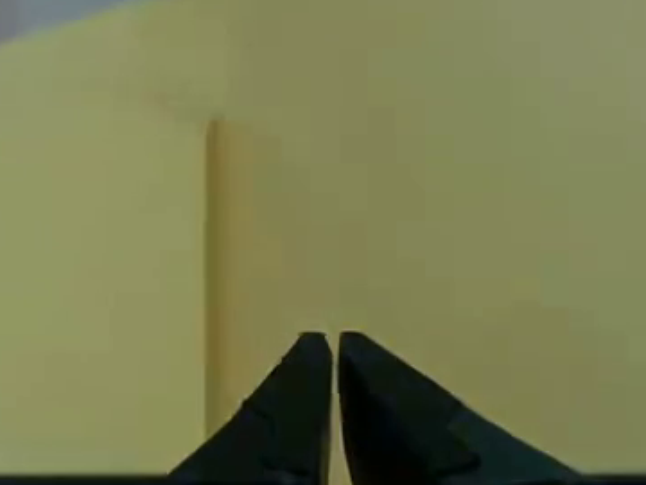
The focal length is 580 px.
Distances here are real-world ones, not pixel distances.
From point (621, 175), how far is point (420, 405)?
0.426 feet

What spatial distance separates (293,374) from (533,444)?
0.095 metres

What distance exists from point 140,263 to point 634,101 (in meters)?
0.155

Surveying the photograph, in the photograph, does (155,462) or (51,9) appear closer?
(155,462)

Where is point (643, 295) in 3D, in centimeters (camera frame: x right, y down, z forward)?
(8.7, 1.5, 16.2)

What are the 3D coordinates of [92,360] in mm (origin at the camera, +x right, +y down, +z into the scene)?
(-66, 34, 161)

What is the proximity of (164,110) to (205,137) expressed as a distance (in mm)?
17

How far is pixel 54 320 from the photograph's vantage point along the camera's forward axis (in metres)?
0.165

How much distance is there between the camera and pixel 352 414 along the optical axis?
0.090 m

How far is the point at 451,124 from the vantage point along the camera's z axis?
181 millimetres

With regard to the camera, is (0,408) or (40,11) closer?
(0,408)

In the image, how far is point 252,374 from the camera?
158 millimetres

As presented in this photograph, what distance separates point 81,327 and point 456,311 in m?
0.107

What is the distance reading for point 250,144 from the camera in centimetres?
18.1

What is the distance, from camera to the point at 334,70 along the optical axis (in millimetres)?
188

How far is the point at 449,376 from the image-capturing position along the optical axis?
0.514ft

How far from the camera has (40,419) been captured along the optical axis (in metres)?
0.156

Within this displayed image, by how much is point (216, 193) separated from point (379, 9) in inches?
3.23

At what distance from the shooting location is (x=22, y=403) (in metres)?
0.158

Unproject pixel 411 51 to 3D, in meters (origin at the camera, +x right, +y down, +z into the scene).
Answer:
(0.028, -0.061, 0.190)
